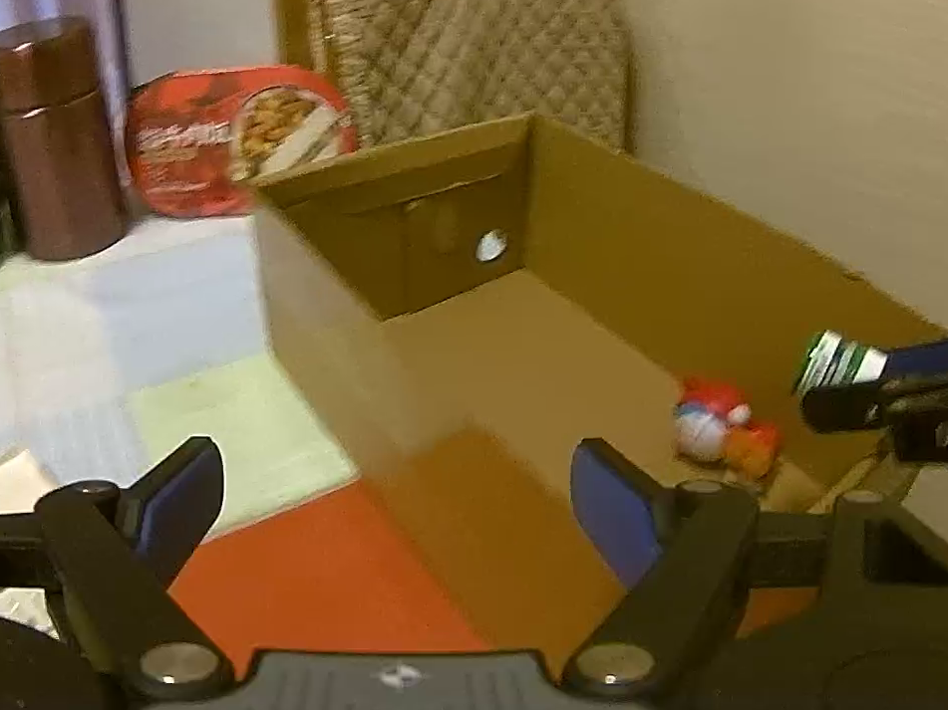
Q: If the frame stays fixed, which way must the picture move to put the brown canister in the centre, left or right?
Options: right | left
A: right
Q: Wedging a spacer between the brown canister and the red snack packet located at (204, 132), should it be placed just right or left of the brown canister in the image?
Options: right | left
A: right
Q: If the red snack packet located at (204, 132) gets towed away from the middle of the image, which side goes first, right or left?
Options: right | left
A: left
